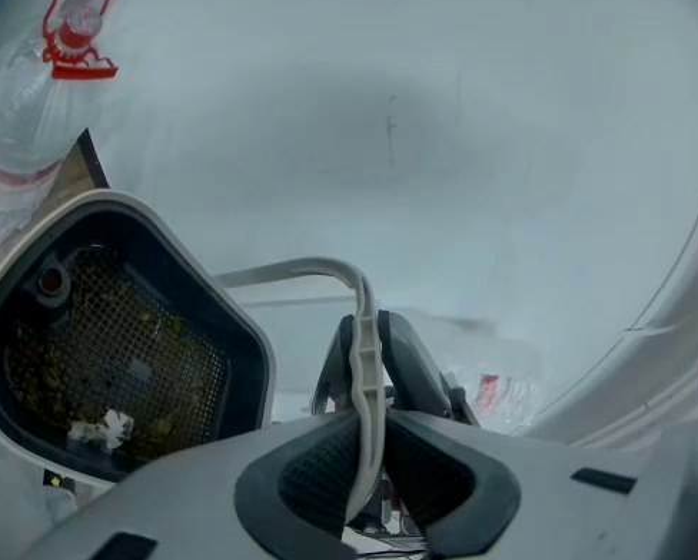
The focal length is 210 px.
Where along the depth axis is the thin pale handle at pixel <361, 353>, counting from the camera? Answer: 4.3 inches
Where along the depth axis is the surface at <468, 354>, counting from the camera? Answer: 21.0 inches
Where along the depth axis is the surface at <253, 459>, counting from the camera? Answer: 2.2 inches
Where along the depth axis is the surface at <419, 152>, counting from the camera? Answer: 15.1 inches
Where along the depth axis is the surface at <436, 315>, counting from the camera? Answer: 24.9 inches
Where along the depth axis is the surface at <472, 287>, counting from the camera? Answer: 21.5 inches
